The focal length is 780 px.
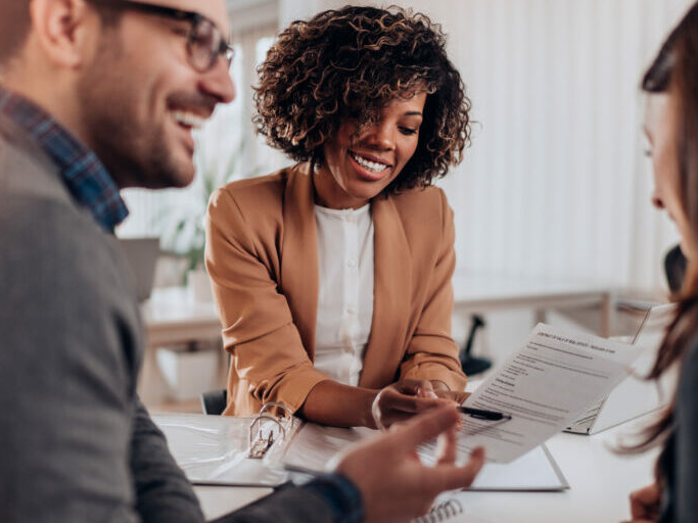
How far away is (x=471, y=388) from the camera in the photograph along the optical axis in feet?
5.87

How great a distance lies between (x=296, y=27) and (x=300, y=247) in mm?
541

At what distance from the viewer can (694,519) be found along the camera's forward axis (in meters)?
0.63

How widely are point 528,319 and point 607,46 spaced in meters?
1.50

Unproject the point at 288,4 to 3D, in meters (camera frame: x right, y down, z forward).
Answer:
(-0.39, -1.67, 5.12)

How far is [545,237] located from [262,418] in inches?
120

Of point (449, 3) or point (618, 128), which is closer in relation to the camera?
point (618, 128)

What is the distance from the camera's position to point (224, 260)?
165cm

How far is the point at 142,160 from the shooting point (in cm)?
86

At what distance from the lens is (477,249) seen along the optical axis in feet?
14.9

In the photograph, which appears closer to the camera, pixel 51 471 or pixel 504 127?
pixel 51 471

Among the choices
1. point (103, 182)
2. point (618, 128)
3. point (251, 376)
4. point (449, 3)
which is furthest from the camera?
point (449, 3)

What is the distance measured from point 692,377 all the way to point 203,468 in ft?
2.72

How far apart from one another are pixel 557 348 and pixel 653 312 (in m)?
0.39

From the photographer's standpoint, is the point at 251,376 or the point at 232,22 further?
the point at 232,22

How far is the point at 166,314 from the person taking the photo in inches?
122

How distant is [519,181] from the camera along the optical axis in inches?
168

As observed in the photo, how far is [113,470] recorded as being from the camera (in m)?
0.62

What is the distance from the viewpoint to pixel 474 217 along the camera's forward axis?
453 centimetres

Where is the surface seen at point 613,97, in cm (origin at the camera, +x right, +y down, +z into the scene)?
(130, -80, 380)

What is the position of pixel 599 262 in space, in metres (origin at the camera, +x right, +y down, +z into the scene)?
(1.26, 0.00, 3.91)

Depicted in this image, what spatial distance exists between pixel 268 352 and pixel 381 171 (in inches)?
18.3

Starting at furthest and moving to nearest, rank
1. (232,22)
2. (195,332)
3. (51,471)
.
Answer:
1. (232,22)
2. (195,332)
3. (51,471)
